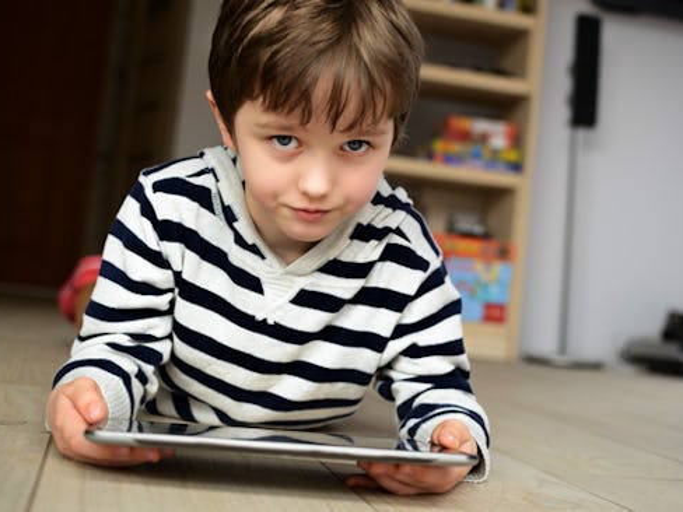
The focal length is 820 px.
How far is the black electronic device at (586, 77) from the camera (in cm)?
256.8
